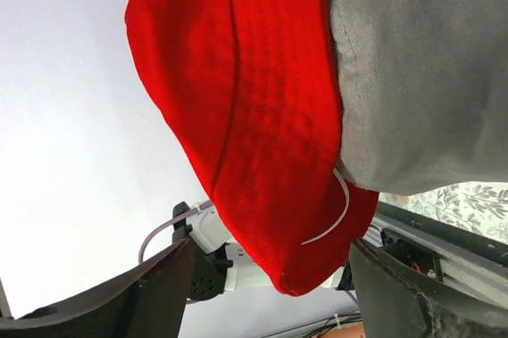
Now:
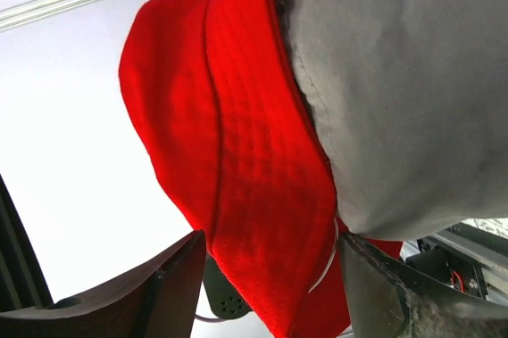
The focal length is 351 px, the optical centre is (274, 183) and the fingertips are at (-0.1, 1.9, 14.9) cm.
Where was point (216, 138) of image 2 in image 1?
[231, 85]
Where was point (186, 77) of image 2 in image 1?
[207, 23]
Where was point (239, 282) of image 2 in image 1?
[238, 225]
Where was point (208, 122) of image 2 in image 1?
[225, 69]
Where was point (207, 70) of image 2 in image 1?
[231, 19]
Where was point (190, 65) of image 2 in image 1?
[213, 13]
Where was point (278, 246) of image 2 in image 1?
[280, 192]
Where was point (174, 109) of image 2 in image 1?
[191, 53]
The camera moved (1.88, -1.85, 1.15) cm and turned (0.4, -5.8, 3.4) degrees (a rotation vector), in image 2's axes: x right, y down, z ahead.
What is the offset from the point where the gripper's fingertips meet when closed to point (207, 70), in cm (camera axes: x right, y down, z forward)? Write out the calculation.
Same point in image 1: (231, 19)
Lens distortion: small
With the camera's turn undone = (231, 19) rotated by (-0.4, 5.8, -3.4) degrees = (257, 25)
Parallax in x = 257 − 207 = 50 px
Pixels from centre = 257 − 274 = -17 px
Depth = (focal length × move right − pixels from centre × move ahead) ÷ parallax = (351 × 1.88 − (-17) × 1.15) ÷ 50 = (659.88 − (-19.55)) ÷ 50 = 679.43 ÷ 50 = 13.6 cm
Right of the camera = (x − centre x) × depth ÷ focal length = (207 − 274) × 13.6 ÷ 351 = -2.6 cm
Down from the camera = (y − centre y) × depth ÷ focal length = (70 − 183) × 13.6 ÷ 351 = -4.4 cm
From the fingertips = (right, down, depth) − fingertips = (-2.6, -4.4, 13.6) − (-0.1, 1.9, 14.9) = (-2.5, -6.3, -1.3) cm
Would closing now pinch that exact spot? no
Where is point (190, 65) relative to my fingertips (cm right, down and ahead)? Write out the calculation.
Same point in image 1: (213, 13)
Lens distortion: small
With the camera's turn undone = (213, 13) rotated by (-0.4, 5.8, -3.4) degrees = (240, 21)
Parallax in x = 240 − 190 = 50 px
Pixels from centre = 240 − 274 = -34 px
Depth = (focal length × move right − pixels from centre × move ahead) ÷ parallax = (351 × 1.88 − (-34) × 1.15) ÷ 50 = (659.88 − (-39.1)) ÷ 50 = 698.98 ÷ 50 = 14.0 cm
Right of the camera = (x − centre x) × depth ÷ focal length = (190 − 274) × 14.0 ÷ 351 = -3.4 cm
Down from the camera = (y − centre y) × depth ÷ focal length = (65 − 183) × 14.0 ÷ 351 = -4.7 cm
From the fingertips = (right, down, depth) − fingertips = (-3.4, -4.7, 14.0) − (-0.1, 1.9, 14.9) = (-3.3, -6.6, -0.9) cm
Would closing now pinch that exact spot? no
